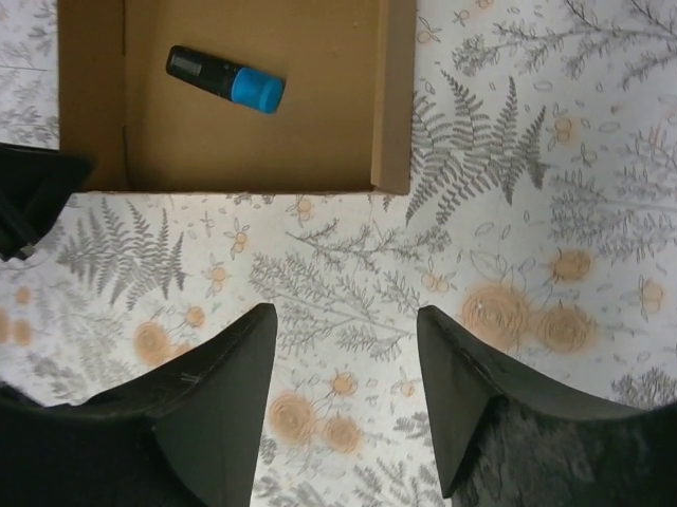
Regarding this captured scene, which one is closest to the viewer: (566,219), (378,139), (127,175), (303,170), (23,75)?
(378,139)

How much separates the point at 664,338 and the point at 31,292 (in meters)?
0.540

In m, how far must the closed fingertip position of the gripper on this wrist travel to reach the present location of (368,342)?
0.181

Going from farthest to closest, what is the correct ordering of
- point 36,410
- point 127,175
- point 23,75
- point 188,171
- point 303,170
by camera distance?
point 23,75, point 127,175, point 188,171, point 303,170, point 36,410

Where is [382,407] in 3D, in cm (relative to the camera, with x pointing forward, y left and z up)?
(32.2, -3.1, -10.9)

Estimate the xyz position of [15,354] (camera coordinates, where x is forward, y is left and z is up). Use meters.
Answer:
(0.479, 0.338, -0.106)

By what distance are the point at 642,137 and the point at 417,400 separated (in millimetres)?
213

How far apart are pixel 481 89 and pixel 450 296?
134mm

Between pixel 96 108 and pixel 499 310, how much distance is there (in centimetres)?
34.5

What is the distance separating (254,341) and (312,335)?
0.226 meters

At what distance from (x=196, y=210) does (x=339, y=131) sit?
139mm

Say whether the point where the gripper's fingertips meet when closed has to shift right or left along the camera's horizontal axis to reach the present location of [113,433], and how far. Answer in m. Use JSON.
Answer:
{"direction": "left", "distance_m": 0.027}

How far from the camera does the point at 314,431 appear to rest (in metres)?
0.344

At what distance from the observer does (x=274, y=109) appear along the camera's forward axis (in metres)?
0.341

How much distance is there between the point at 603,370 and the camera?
26.6 centimetres

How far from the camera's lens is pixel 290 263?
1.134ft

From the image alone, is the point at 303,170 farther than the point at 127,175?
No

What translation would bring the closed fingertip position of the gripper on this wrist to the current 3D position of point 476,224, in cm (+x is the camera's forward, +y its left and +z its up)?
(14.2, -8.6, 3.9)

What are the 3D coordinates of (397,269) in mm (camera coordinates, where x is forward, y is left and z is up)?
(314, -40, -11)

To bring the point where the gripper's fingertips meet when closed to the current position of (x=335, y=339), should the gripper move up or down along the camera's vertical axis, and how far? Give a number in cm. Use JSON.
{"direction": "down", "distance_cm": 4.3}

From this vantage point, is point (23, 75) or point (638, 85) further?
point (23, 75)

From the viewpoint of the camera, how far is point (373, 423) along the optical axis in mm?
325

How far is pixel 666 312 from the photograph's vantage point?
252 millimetres

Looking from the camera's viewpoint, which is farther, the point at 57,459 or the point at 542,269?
the point at 542,269

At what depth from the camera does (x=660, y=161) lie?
0.250 meters

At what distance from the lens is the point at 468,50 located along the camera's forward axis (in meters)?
0.289

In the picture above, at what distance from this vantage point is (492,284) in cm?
28.9
